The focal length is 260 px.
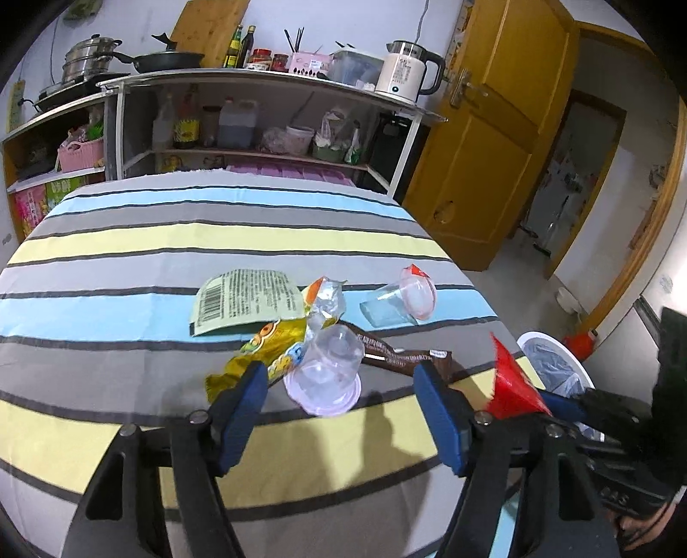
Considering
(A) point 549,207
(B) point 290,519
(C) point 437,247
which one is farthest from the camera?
(A) point 549,207

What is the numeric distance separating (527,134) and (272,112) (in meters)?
1.26

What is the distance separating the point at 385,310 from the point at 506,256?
2.30 m

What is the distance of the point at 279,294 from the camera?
173mm

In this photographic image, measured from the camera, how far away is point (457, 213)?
3.815 feet

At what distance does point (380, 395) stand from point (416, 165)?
1071mm

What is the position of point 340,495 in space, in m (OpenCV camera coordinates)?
(0.001, 0.104, 0.107)

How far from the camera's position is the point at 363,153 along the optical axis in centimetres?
113.0

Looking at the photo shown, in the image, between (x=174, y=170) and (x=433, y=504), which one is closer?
(x=433, y=504)

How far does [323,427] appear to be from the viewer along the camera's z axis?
0.14 metres

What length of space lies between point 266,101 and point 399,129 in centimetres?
65.5

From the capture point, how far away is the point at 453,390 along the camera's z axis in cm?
9.1

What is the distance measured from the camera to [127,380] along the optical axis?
11.4 centimetres

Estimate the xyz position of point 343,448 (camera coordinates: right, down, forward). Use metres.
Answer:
(0.002, 0.085, 0.128)

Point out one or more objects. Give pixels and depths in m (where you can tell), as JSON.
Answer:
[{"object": "green packet", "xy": [246, 301], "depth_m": 0.164}, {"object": "brown wrapper", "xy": [399, 359], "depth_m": 0.182}, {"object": "yellow wrapper", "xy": [261, 348], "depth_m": 0.147}, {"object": "clear plastic cup", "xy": [323, 374]}, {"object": "striped worktop", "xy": [128, 241], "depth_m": 0.197}]

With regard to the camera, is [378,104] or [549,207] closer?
[378,104]

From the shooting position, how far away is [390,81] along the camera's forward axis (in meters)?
0.64

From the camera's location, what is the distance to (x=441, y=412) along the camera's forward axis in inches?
3.25
